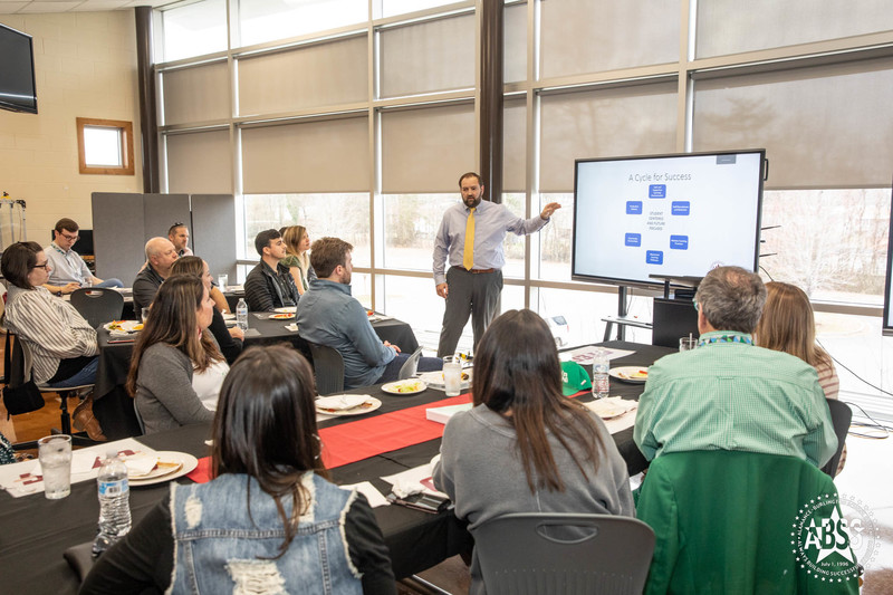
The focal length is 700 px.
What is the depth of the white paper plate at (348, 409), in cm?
237.9
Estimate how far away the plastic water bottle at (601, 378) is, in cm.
264.3
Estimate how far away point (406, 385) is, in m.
2.687
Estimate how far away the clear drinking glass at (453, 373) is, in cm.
262.3
